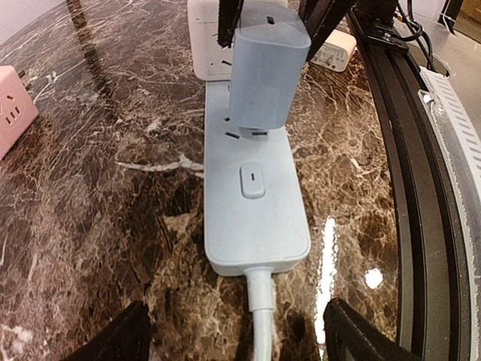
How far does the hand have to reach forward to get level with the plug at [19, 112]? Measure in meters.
~0.111 m.
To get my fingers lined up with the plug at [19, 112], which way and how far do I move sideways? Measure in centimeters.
19.1 cm left.
